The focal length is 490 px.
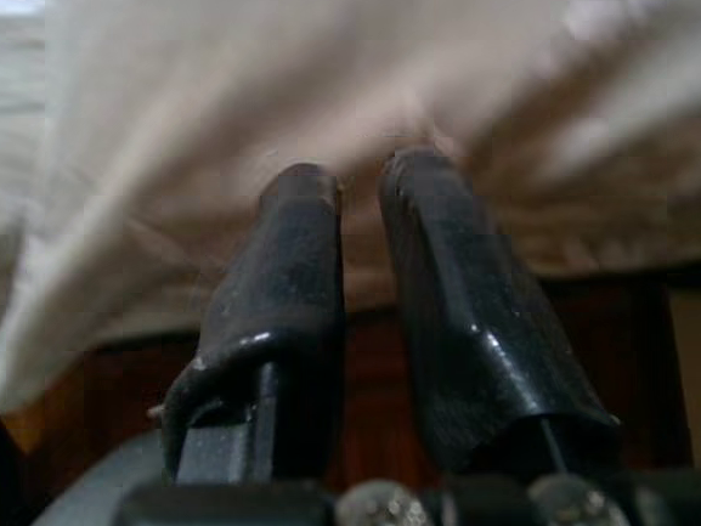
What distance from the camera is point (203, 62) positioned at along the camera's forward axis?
12.7 cm

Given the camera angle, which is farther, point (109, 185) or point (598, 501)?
point (109, 185)

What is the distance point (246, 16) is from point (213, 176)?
44 millimetres

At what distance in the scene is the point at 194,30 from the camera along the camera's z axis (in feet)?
0.409

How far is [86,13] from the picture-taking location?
121 millimetres

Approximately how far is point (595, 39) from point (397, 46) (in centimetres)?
5.9

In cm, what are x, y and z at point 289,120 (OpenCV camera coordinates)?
(-1.7, -4.0, 13.6)

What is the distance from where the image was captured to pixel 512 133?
0.145 metres

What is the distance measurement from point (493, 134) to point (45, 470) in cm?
106.1

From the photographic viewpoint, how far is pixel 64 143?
142mm

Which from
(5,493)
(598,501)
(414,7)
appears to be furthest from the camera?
(5,493)

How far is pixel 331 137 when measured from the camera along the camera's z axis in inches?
5.41

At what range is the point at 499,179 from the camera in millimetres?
156

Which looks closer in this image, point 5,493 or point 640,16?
point 640,16

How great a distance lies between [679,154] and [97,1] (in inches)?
6.85

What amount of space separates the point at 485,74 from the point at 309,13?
0.052m

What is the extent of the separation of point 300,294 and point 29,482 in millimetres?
1094

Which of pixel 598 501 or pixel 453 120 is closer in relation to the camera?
pixel 598 501

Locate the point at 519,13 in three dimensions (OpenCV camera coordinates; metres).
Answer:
(0.048, -0.070, 0.133)

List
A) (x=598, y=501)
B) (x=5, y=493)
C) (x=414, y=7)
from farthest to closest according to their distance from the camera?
(x=5, y=493) → (x=414, y=7) → (x=598, y=501)

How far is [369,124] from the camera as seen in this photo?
5.36 inches

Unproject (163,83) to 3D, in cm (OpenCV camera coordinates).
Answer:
(-4.9, -4.7, 12.6)

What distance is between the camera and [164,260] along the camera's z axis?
16.6 centimetres
